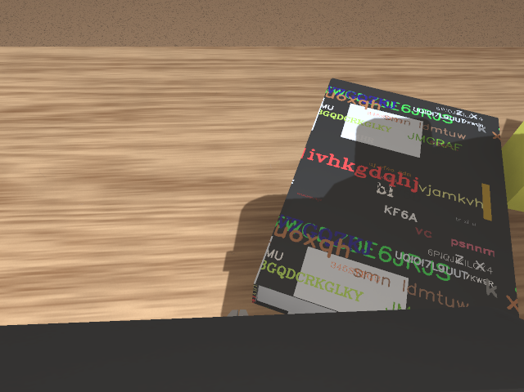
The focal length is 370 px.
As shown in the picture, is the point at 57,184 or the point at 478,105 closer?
the point at 57,184

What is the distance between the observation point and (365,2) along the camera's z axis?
2451 mm

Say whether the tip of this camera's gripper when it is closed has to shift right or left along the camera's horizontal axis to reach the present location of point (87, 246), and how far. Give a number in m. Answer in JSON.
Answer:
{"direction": "left", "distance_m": 0.103}

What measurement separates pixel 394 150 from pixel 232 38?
2.035 meters

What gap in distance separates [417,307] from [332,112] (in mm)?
159

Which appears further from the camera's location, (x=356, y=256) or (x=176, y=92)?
(x=176, y=92)

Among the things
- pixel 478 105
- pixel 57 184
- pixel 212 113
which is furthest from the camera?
pixel 478 105

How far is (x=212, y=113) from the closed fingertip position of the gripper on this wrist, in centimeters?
20.8

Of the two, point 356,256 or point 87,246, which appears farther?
point 87,246

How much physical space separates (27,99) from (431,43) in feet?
7.761

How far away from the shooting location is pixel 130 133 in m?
0.301

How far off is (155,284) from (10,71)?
0.269m

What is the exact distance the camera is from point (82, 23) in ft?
6.868

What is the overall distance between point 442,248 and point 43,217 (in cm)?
25.7

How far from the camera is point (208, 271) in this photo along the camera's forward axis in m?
0.230

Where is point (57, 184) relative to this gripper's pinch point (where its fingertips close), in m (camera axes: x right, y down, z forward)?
(-0.138, -0.059, 0.107)

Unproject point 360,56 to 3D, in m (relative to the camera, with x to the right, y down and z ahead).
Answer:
(0.105, -0.149, 0.392)

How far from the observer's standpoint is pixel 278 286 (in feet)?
0.645

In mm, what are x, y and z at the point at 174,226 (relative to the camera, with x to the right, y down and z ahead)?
(-59, 21, 249)

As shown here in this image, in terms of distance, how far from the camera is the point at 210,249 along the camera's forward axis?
9.45 inches

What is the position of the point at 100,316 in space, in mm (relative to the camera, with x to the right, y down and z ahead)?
(-92, 69, 210)

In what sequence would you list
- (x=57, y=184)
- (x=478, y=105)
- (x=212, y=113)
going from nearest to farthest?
(x=57, y=184)
(x=212, y=113)
(x=478, y=105)

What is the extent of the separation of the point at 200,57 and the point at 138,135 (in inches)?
4.87

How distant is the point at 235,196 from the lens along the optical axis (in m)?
0.267

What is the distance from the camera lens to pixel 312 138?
269 millimetres

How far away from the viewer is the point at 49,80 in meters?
0.338
